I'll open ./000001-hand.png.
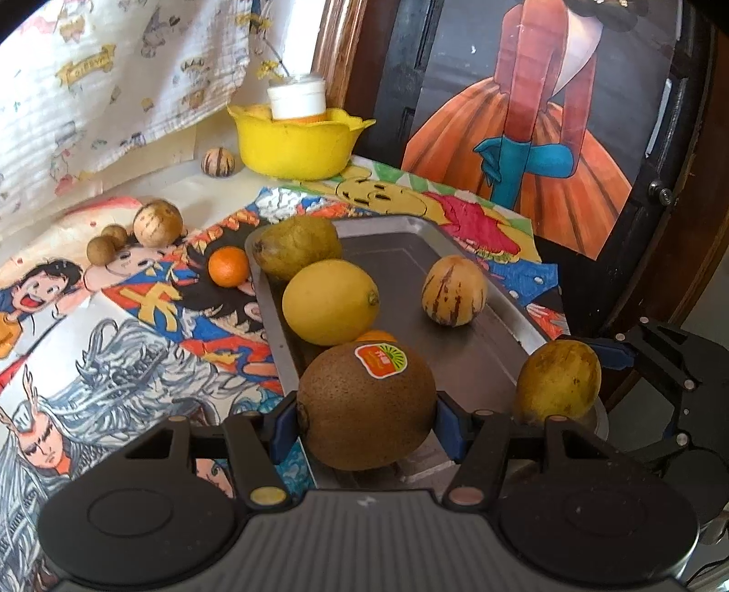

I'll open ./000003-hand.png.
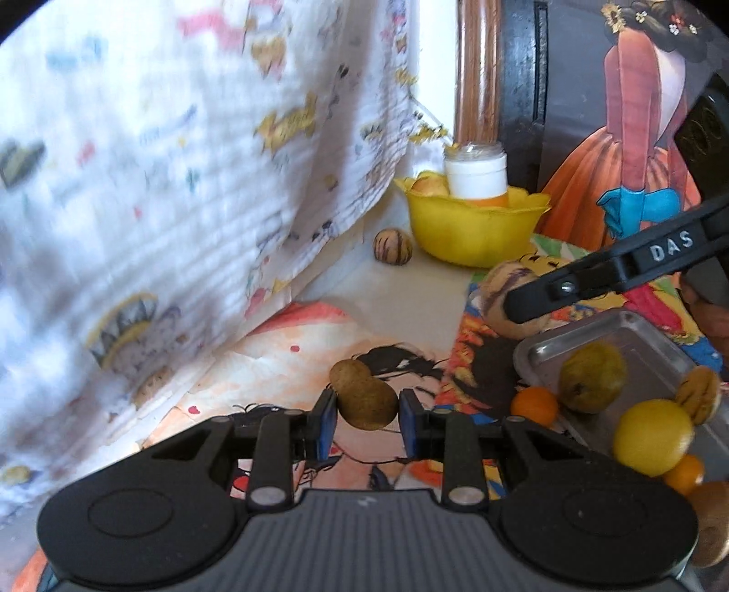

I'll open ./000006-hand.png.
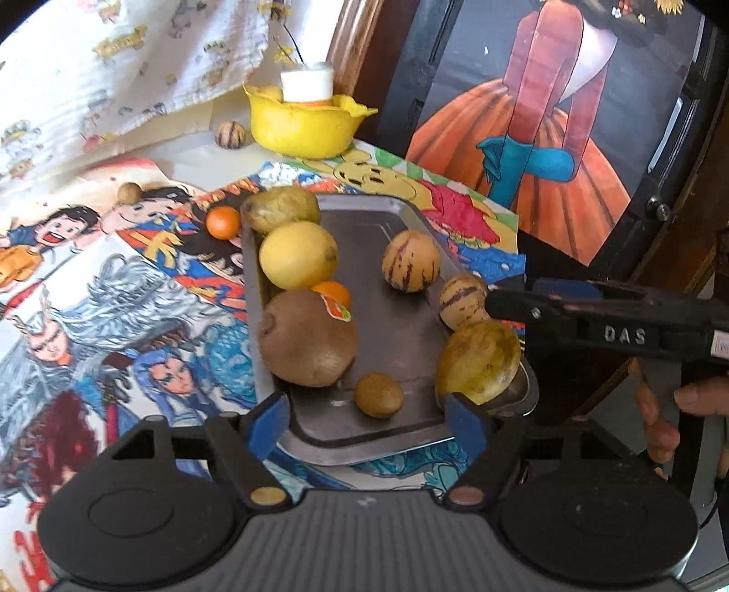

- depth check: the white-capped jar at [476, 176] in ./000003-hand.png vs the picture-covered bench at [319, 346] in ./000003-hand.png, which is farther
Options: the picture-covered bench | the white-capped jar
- the white-capped jar
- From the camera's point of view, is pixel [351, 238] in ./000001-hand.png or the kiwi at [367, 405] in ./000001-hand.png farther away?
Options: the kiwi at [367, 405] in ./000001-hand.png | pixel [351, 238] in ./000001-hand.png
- pixel [351, 238] in ./000001-hand.png
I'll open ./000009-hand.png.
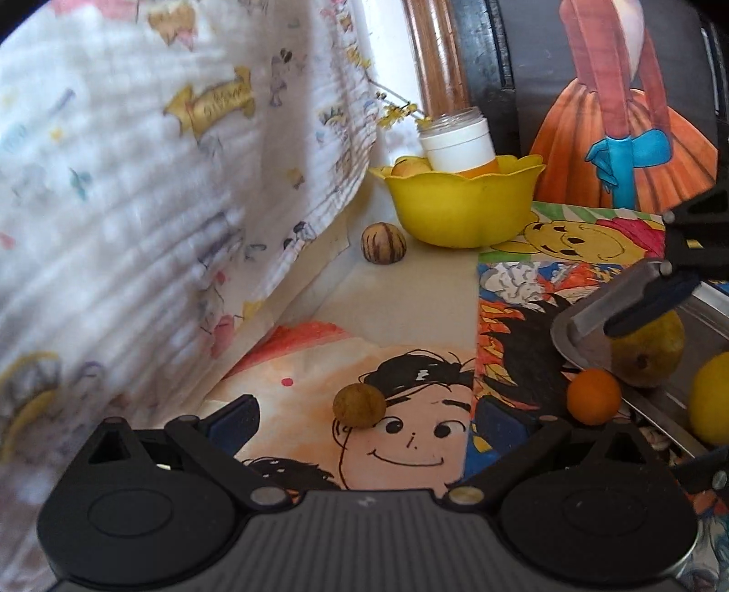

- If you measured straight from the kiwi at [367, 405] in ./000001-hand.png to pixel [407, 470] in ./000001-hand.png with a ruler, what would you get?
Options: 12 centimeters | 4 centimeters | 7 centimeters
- 7 centimeters
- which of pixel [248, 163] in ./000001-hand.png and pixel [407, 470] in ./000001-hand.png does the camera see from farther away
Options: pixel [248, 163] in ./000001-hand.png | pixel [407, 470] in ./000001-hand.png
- pixel [248, 163] in ./000001-hand.png
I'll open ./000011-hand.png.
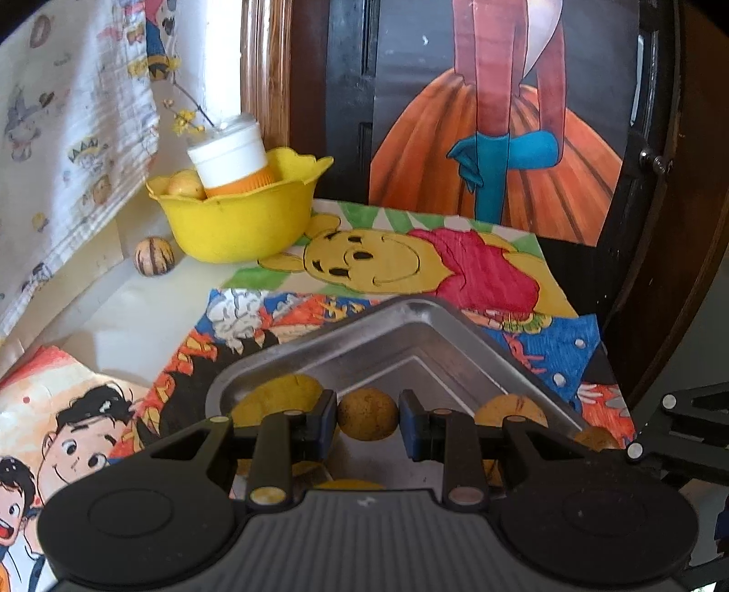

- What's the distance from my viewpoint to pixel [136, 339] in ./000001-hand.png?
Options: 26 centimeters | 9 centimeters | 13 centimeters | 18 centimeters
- 18 centimeters
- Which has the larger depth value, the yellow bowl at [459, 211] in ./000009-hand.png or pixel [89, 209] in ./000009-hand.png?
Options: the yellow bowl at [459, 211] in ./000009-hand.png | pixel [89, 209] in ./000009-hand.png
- the yellow bowl at [459, 211] in ./000009-hand.png
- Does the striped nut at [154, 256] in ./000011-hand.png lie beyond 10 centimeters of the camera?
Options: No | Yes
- Yes
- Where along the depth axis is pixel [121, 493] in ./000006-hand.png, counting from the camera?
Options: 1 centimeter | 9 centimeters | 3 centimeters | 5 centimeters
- 5 centimeters
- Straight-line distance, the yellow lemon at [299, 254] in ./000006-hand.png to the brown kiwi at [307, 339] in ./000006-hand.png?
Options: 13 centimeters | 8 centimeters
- 8 centimeters
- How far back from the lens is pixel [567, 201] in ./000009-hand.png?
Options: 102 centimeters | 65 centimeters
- 65 centimeters
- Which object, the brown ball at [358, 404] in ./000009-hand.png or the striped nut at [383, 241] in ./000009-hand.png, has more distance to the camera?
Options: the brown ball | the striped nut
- the striped nut
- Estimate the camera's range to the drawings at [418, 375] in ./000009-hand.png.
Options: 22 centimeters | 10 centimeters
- 22 centimeters
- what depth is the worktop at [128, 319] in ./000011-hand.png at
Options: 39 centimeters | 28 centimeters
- 28 centimeters
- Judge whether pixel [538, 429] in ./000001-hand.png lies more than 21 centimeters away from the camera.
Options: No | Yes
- No
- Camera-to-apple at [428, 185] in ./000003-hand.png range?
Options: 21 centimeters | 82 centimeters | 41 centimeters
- 41 centimeters
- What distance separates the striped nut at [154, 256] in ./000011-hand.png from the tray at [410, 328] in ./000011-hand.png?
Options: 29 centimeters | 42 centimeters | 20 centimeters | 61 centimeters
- 29 centimeters
